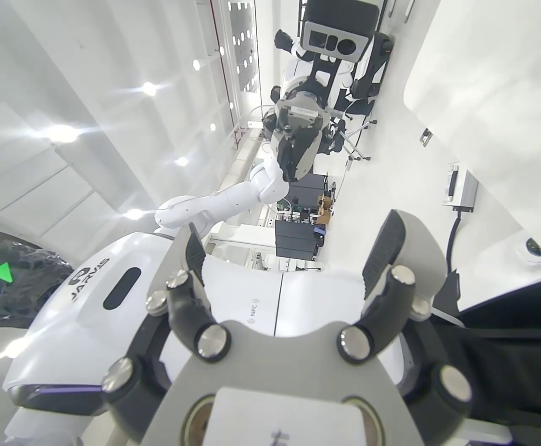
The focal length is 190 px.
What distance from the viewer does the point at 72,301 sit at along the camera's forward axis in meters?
0.287

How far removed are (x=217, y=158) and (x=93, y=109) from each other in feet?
11.127

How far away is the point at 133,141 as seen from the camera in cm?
410.7

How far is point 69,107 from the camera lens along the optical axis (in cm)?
319.0

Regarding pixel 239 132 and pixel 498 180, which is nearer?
pixel 498 180

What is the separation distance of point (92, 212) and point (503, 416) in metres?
5.581

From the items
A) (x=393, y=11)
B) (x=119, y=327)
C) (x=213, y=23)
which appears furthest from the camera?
(x=213, y=23)

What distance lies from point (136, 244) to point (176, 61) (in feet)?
20.040

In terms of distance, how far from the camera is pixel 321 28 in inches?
6.82

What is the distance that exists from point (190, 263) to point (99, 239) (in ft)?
18.389

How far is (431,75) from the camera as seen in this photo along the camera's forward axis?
379mm

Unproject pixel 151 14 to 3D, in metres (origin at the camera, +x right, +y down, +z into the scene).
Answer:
(-2.819, -4.057, 3.921)

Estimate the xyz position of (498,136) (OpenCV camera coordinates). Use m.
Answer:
(0.266, -0.091, 0.236)

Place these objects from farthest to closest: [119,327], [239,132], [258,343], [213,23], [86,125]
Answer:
[239,132] > [213,23] > [86,125] > [119,327] > [258,343]

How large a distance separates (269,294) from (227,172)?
24.180ft

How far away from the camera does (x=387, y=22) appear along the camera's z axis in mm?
2337

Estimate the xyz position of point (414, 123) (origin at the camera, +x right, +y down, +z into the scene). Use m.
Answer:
(1.069, -0.714, 1.570)

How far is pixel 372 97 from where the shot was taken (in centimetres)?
252.8

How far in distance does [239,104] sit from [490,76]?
793.6cm

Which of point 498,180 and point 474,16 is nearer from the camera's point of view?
point 498,180

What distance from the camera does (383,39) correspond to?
206.0 centimetres

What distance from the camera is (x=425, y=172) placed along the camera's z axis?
1.363 meters

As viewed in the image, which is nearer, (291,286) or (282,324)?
(282,324)
